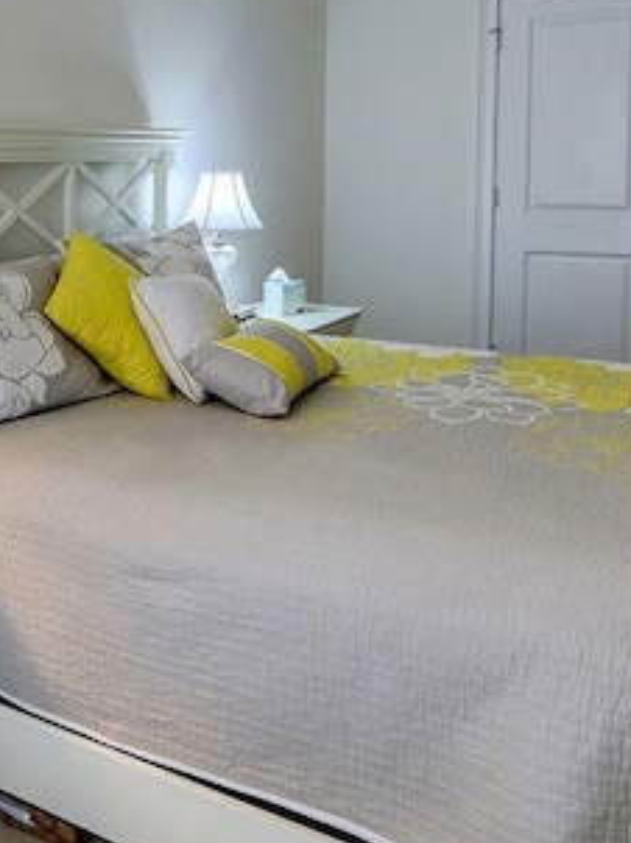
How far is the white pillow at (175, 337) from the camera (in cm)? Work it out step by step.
Edge pixels: (140, 275), (204, 402)
Real size ≈ 35.2 cm
Size in pixels = √((204 − 140)² + (402 − 275)²) = 142 px
Focal length ≈ 1050 px
Depth = focal length × real size ÷ size in pixels = 1050 × 35.2 ÷ 142 = 260.3 cm
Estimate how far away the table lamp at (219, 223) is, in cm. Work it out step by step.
Edge pixels: (238, 171), (218, 277)
Real size ≈ 39.1 cm
Size in pixels = √((238 − 218)² + (277 − 171)²) = 108 px
Depth = focal length × real size ÷ size in pixels = 1050 × 39.1 ÷ 108 = 380.1 cm
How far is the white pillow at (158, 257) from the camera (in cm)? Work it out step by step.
Edge pixels: (108, 241), (213, 264)
Real size ≈ 30.5 cm
Size in pixels = √((213 − 108)² + (264 − 241)²) = 107 px
Depth = focal length × real size ÷ size in pixels = 1050 × 30.5 ÷ 107 = 299.3 cm
